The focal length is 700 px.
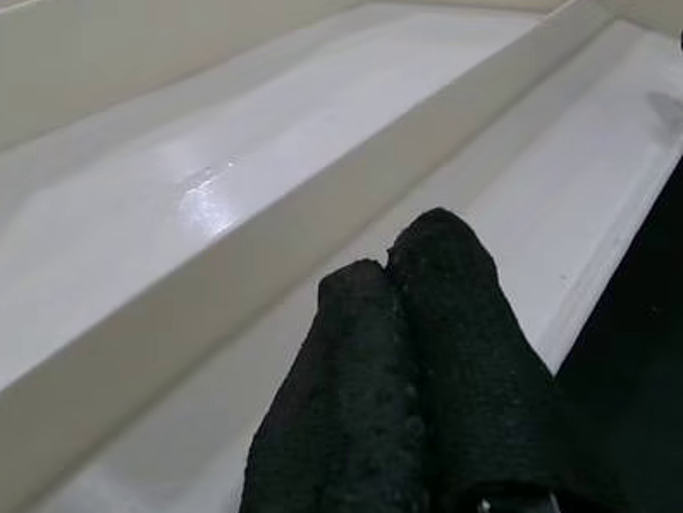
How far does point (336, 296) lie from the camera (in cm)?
8.2

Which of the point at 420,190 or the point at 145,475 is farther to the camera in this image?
the point at 420,190

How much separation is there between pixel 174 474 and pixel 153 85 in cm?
11.0

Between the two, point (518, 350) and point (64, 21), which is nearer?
point (518, 350)

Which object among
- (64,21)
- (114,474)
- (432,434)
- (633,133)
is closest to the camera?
(432,434)

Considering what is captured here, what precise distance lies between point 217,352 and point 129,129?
0.238 feet

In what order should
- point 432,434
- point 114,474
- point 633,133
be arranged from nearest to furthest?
1. point 432,434
2. point 114,474
3. point 633,133

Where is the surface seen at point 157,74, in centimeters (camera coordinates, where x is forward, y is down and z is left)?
(18.9, -4.9, 5.0)

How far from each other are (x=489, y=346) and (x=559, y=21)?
196mm

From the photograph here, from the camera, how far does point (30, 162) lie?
162 mm

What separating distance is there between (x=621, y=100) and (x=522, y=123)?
5.7 cm

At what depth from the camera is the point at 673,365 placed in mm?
208

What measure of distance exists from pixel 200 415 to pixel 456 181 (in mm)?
101

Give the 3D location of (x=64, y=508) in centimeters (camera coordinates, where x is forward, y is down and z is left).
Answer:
(11.1, 3.9, 4.3)

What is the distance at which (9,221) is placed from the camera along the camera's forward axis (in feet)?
0.489

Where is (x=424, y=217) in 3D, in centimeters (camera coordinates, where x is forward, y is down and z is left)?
(9.2, -0.5, -1.1)

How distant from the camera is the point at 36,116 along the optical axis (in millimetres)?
165

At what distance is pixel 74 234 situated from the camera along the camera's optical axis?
0.493ft

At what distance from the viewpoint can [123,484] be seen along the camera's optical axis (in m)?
0.116

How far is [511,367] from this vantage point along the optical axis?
2.54 inches

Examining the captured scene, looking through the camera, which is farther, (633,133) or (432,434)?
(633,133)

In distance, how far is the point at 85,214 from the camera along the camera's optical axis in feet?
0.509
